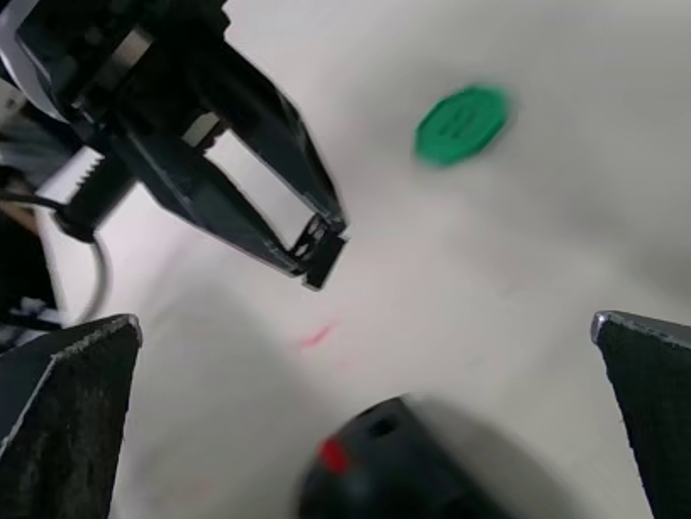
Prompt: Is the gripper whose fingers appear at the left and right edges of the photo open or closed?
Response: It is open.

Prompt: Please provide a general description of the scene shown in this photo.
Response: A pale surface is viewed between two dark gripper fingers at the left and right edges of the photo. Another black robotic gripper reaches in from the upper left, while a green object lies at the upper right. A black object with a red patch is partly visible at the bottom.

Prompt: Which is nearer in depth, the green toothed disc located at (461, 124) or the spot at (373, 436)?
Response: The spot at (373, 436), by the look of it.

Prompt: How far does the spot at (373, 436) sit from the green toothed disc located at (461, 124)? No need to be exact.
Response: 16 cm

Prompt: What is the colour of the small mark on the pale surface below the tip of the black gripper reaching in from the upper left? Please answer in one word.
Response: Pink

